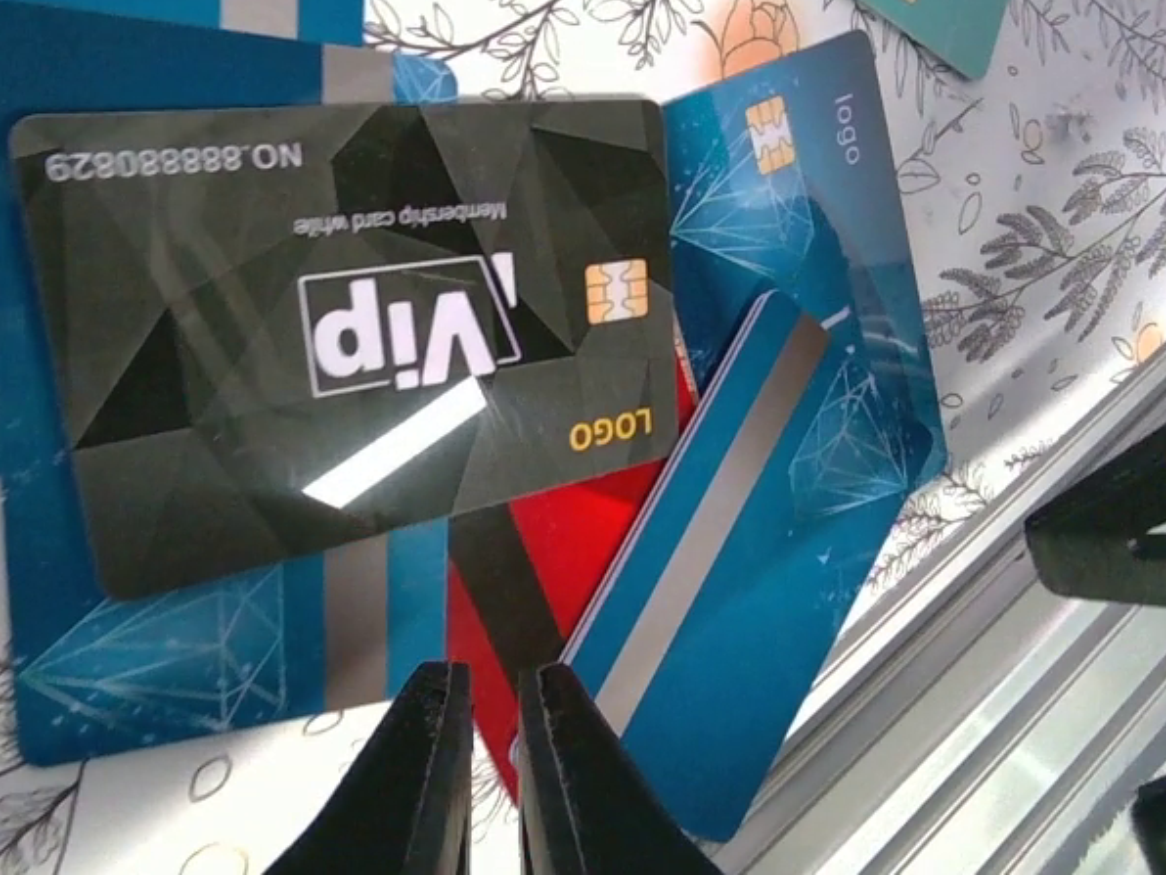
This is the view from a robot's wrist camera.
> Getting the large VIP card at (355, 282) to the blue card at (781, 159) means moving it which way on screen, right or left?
right
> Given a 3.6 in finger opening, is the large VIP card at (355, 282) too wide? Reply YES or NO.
NO
